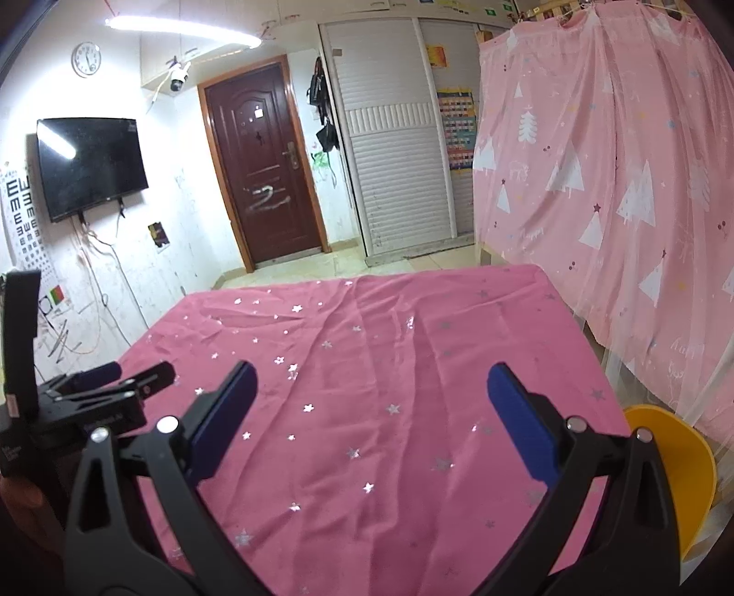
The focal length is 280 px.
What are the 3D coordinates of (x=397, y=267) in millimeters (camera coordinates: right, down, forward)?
(189, -164, 2170)

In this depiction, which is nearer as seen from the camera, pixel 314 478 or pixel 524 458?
pixel 524 458

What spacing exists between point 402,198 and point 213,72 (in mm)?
2155

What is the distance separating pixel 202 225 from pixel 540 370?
2.960 m

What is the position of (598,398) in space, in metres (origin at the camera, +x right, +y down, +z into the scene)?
(0.162, 0.079, 0.142)

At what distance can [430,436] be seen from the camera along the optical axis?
0.160m

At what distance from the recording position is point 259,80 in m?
1.972

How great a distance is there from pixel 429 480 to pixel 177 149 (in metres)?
2.962

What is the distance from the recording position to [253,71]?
1.903 metres

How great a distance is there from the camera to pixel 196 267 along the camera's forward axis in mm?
2182

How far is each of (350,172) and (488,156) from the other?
99.6cm

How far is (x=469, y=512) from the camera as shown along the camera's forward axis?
10.8cm

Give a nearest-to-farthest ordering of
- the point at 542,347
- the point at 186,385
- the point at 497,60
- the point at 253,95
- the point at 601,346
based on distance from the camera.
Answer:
the point at 542,347 < the point at 186,385 < the point at 601,346 < the point at 497,60 < the point at 253,95

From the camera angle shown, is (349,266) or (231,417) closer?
(231,417)

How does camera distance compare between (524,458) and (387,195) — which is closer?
(524,458)

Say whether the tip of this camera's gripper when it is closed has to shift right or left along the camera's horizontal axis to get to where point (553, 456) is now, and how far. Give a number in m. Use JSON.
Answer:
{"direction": "right", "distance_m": 0.049}

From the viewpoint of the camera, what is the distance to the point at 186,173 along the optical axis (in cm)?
212.0

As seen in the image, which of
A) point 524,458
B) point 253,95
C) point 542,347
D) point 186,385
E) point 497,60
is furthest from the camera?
point 253,95

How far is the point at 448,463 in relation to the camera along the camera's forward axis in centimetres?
13.9

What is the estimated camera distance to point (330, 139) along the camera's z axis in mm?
1837

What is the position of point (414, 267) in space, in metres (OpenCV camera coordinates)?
(0.317, -0.157, 2.118)

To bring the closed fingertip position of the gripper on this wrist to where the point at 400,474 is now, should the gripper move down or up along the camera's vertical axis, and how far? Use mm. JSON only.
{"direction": "down", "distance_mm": 72}

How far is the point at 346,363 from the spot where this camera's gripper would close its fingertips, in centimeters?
11.5

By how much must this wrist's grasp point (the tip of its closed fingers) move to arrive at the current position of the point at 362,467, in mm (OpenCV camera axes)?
(-7, 72, 17)

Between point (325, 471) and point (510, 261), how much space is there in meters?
1.476

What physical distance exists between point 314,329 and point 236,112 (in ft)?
9.095

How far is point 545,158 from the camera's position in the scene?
3.253 feet
